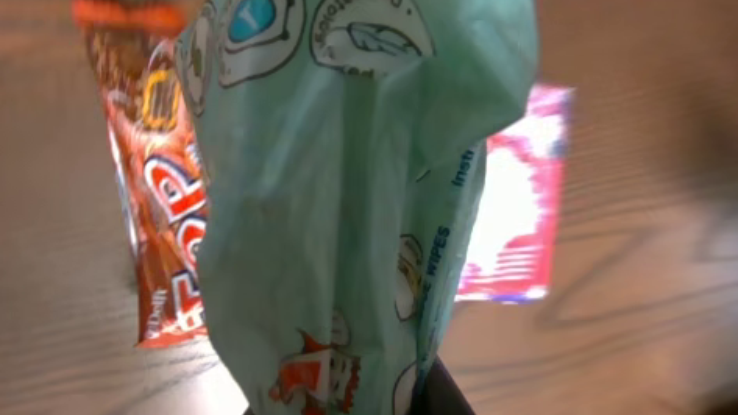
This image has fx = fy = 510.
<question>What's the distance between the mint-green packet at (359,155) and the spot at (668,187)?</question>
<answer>39.3 centimetres.</answer>
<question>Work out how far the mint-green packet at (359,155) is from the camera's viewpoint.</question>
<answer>6.6 centimetres.</answer>
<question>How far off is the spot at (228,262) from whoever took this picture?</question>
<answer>6.5 centimetres.</answer>
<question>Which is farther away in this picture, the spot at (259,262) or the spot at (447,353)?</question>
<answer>The spot at (447,353).</answer>
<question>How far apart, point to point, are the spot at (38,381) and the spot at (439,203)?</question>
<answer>29.7 centimetres.</answer>
